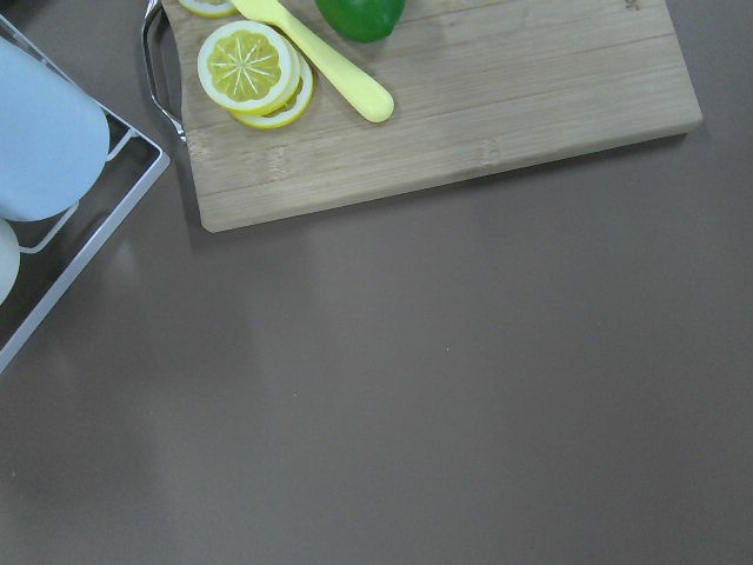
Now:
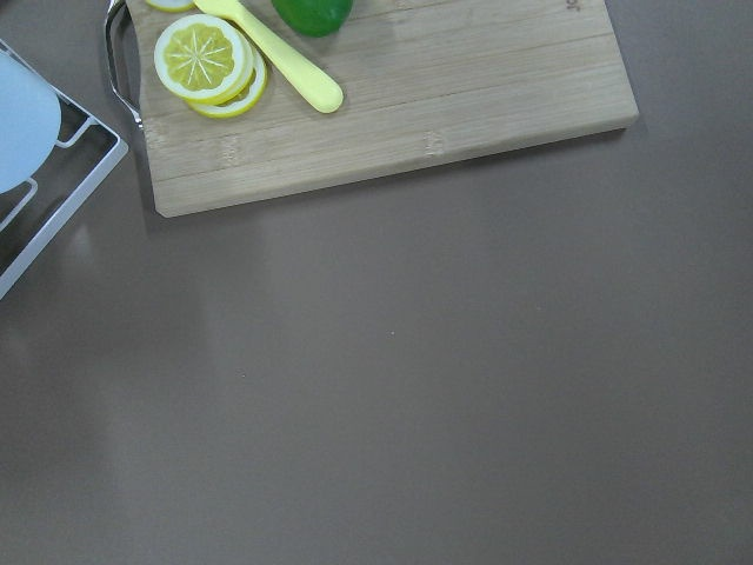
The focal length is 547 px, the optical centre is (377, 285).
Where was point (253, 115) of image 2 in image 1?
[300, 126]
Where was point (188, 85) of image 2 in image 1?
[234, 95]
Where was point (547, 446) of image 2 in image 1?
[610, 468]
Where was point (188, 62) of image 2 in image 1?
[233, 72]
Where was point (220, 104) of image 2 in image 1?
[267, 114]
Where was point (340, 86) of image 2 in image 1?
[391, 94]
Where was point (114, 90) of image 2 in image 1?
[154, 100]
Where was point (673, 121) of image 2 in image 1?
[737, 125]
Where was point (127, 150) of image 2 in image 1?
[169, 162]
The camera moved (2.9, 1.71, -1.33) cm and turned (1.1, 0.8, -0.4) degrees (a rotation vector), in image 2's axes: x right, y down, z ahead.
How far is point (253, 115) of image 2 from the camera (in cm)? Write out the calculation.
Match in image 1: (300, 126)
Lens distortion: small
Without the rotation = (300, 126) rotated by (-1.1, -0.8, 0.4) degrees = (294, 136)
Shift in x = 294 - 253 = 41 px
Pixels from centre = 294 - 377 = -83 px
Depth = (focal length * move right - pixels from centre * move ahead) / shift = (547 * 2.9 - (-83) * (-1.33)) / 41 = (1586.3 - 110.39) / 41 = 1475.91 / 41 = 36.0 cm
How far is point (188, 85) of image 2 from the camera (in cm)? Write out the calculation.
Match in image 1: (234, 95)
Lens distortion: small
Without the rotation = (234, 95) rotated by (-1.1, -0.8, 0.4) degrees = (228, 105)
Shift in x = 228 - 188 = 40 px
Pixels from centre = 228 - 377 = -149 px
Depth = (focal length * move right - pixels from centre * move ahead) / shift = (547 * 2.9 - (-149) * (-1.33)) / 40 = (1586.3 - 198.17) / 40 = 1388.13 / 40 = 34.7 cm
